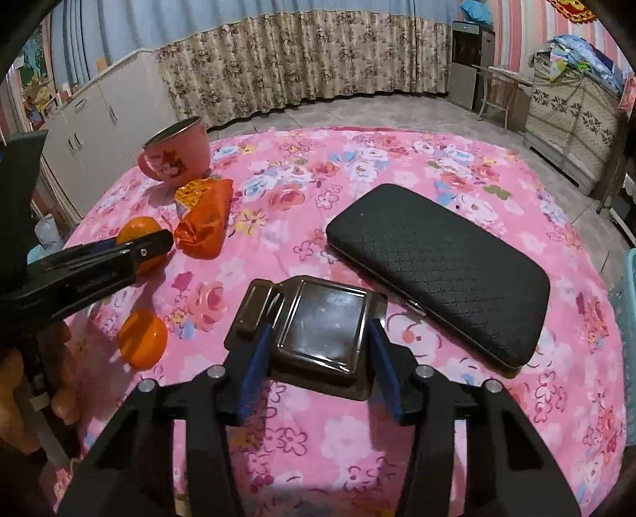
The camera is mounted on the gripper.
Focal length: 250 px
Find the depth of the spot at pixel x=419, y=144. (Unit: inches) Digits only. 9.9
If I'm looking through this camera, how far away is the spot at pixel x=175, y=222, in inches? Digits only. 8.2
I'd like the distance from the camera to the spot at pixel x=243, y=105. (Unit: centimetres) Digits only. 171.9
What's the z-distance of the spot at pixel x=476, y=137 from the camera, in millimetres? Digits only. 1342
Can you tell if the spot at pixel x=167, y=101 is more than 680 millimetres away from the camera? Yes.
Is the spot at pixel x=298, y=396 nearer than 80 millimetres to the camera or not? No.
